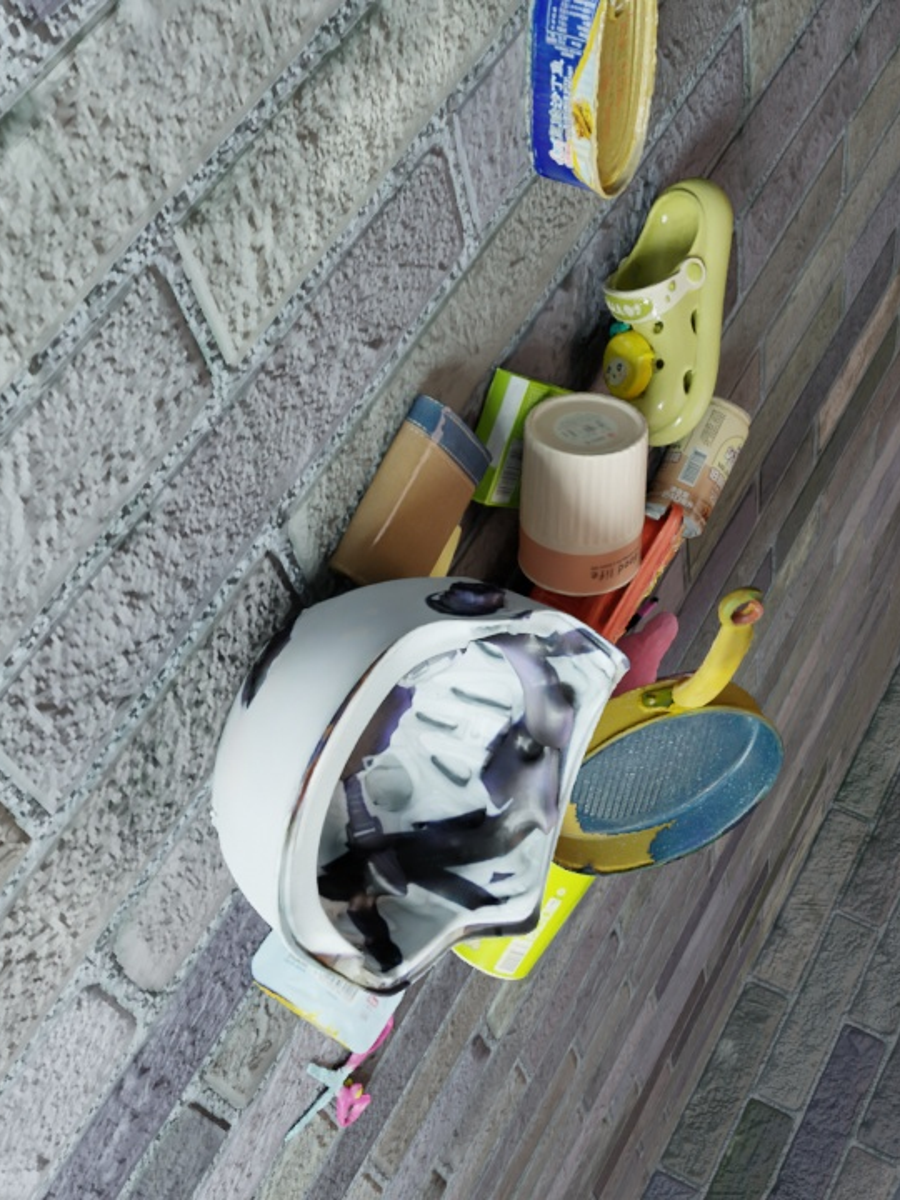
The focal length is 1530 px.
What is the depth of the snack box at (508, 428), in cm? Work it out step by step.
Opposite edges: (534, 379), (475, 500)
True size ≈ 9.1 cm
Size in the image = √((534 - 475)² + (500 - 379)²) = 135 px
Distance = focal length × true size / size in the image = 1530 × 9.1 / 135 = 103.1 cm
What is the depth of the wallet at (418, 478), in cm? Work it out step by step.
Opposite edges: (448, 407), (359, 586)
True size ≈ 11.7 cm
Size in the image = √((448 - 359)² + (586 - 407)²) = 200 px
Distance = focal length × true size / size in the image = 1530 × 11.7 / 200 = 89.5 cm
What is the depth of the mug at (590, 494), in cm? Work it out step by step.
Opposite edges: (587, 392), (577, 597)
True size ≈ 13.4 cm
Size in the image = √((587 - 577)² + (597 - 392)²) = 205 px
Distance = focal length × true size / size in the image = 1530 × 13.4 / 205 = 100.0 cm
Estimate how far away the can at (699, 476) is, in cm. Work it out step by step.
Opposite edges: (746, 411), (683, 536)
True size ≈ 12.2 cm
Size in the image = √((746 - 683)² + (536 - 411)²) = 140 px
Distance = focal length × true size / size in the image = 1530 × 12.2 / 140 = 133.3 cm
